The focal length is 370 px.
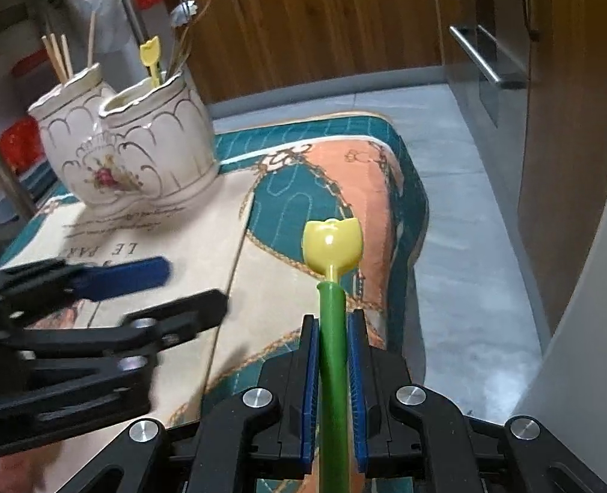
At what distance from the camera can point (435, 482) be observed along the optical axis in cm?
5.3

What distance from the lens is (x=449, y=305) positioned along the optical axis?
0.747m

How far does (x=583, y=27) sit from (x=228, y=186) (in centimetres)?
41.6

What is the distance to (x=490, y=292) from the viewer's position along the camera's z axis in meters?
0.734

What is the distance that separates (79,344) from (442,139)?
1.278 m

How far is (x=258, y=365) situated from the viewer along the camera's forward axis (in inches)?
6.70

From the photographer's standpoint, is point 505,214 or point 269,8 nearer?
point 505,214

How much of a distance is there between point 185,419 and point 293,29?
5.385ft

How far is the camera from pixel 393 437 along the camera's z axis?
7.0 centimetres

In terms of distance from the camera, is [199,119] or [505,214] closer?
[199,119]

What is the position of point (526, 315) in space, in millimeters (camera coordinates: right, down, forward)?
(462, 149, 666)

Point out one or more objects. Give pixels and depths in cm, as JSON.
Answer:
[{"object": "tulip-shaped utensil", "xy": [333, 379], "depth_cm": 10.8}]

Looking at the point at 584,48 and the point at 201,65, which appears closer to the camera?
the point at 584,48

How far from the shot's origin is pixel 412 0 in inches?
49.18

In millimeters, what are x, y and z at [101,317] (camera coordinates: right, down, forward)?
(-142, 50, 228)

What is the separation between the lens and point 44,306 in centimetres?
15.3

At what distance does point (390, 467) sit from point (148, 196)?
29.1cm

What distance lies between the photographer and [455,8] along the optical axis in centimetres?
94.3
